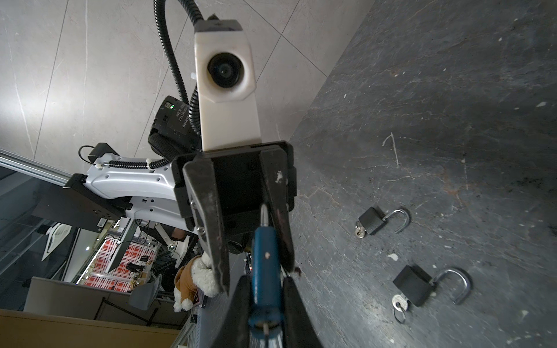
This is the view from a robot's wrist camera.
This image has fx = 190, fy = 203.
> How far is the metal stub @ (265,328) from the end of the gripper fingers, in mm?
29
> fingertips—the blue padlock @ (265,264) distance, in mm?
20
